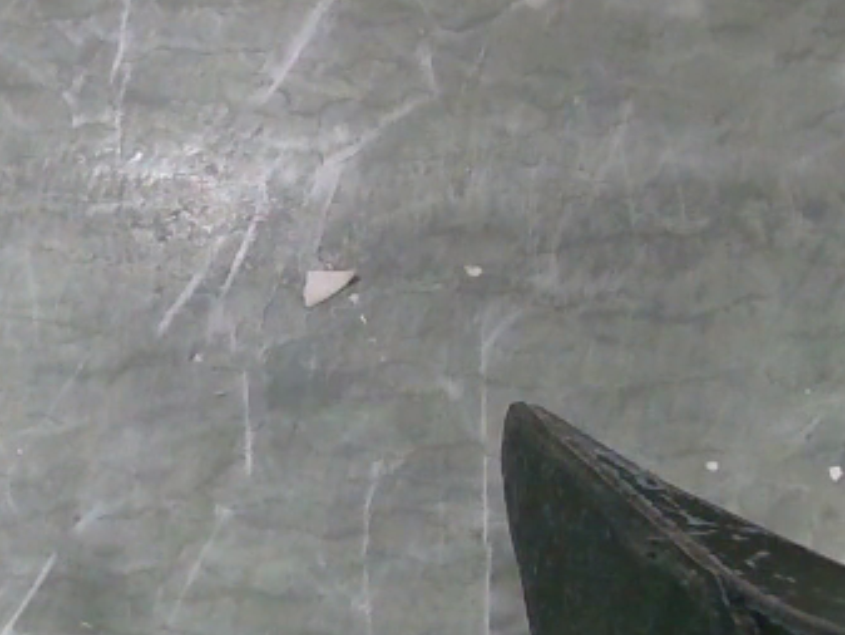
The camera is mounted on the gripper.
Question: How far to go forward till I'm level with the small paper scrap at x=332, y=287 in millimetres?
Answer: 52 millimetres

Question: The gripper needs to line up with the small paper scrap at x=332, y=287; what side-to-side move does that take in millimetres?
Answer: Right: 9 millimetres

